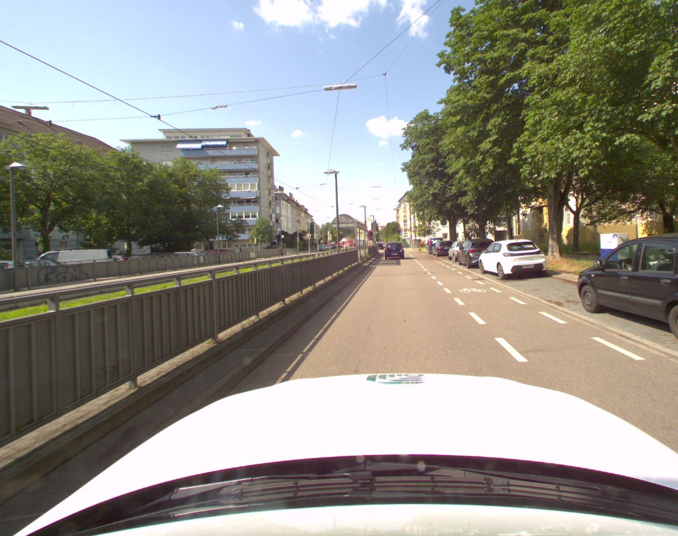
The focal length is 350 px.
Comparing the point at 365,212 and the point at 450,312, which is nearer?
the point at 450,312

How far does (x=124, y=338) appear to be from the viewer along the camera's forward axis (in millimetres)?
3467

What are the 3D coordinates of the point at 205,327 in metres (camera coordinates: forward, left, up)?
(4.78, 1.62, -0.71)

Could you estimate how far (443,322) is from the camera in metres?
6.61

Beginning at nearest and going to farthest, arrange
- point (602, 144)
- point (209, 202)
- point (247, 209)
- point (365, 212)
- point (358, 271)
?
1. point (602, 144)
2. point (358, 271)
3. point (365, 212)
4. point (209, 202)
5. point (247, 209)

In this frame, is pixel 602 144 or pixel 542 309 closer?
pixel 542 309

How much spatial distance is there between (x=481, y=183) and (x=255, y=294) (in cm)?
1936

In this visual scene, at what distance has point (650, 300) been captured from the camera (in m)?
4.79

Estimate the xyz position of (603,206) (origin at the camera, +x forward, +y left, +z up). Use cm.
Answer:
(2380, -2002, 451)

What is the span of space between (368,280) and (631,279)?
32.5 ft

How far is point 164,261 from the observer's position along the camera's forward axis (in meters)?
22.8

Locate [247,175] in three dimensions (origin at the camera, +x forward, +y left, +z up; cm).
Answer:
(7561, 1861, 1908)

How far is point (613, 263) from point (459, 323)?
3121 mm

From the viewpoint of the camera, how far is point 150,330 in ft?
12.4

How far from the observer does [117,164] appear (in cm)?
3656

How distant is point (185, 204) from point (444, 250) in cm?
2966

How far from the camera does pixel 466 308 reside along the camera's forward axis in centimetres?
781

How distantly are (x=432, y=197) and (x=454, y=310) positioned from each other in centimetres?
2134

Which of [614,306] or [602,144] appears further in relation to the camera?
[602,144]

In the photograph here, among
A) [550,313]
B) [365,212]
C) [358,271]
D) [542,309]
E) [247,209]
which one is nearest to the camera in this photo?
[550,313]

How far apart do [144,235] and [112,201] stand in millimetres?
5450

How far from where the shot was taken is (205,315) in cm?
476

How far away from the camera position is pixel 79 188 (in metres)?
28.5
